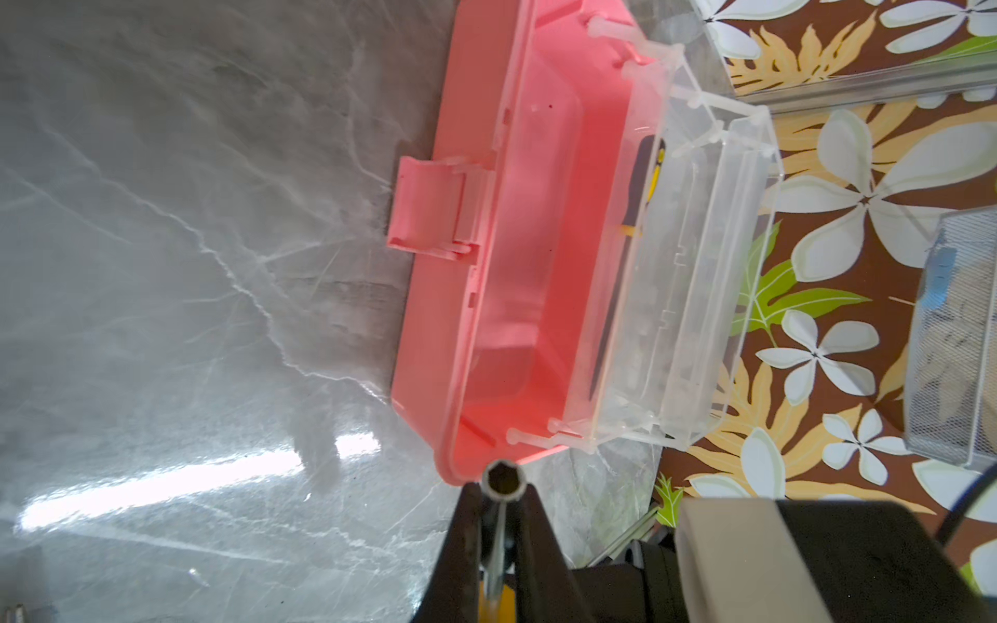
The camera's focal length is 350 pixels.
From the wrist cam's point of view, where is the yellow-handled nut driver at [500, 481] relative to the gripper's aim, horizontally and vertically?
Right by 0.1 inches; up by 0.4 inches
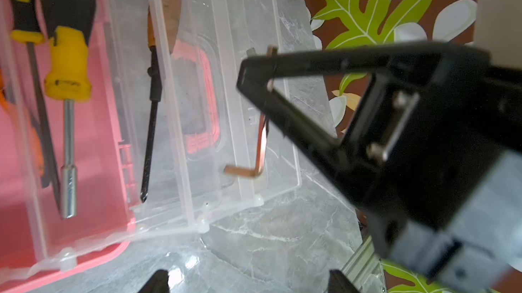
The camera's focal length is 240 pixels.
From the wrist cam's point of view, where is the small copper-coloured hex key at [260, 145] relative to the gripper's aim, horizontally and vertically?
Right by 0.4 inches; up by 0.6 inches
